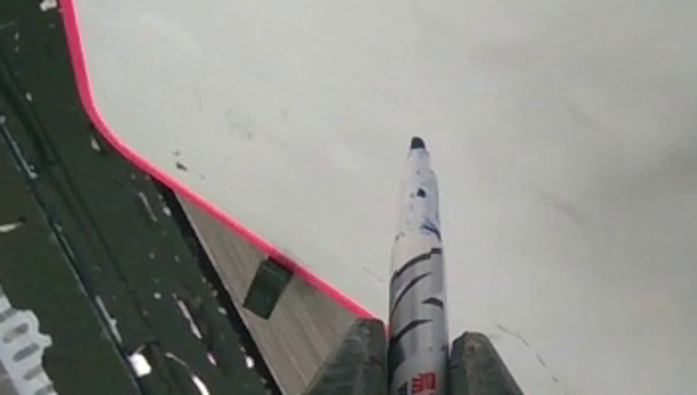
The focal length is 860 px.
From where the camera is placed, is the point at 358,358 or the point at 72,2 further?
the point at 72,2

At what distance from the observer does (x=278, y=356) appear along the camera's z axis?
0.406 meters

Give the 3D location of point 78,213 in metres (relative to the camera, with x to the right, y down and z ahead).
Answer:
(-0.130, 0.008, 0.435)

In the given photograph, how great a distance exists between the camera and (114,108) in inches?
14.67

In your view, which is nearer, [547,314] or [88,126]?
[547,314]

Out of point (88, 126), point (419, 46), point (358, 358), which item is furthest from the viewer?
point (88, 126)

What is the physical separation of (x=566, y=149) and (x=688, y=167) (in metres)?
0.033

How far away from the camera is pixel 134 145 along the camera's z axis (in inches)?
15.16

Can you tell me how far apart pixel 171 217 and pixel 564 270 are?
0.220 m

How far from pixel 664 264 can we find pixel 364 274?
13.9cm

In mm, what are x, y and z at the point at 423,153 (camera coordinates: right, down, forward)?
(16, -9, 179)

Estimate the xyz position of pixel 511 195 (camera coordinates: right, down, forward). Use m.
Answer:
(0.048, 0.000, 0.248)

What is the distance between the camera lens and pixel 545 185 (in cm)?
23.6

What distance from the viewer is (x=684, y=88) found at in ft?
0.603

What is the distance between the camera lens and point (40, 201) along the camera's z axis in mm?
441

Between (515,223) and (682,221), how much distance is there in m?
0.056

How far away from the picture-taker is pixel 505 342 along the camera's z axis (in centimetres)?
31.0

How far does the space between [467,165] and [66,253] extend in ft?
0.838

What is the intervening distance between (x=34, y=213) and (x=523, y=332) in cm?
26.0

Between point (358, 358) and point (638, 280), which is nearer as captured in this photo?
point (358, 358)

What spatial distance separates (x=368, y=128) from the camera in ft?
0.885

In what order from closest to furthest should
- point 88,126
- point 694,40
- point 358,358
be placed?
point 358,358 → point 694,40 → point 88,126

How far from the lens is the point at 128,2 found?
1.006ft
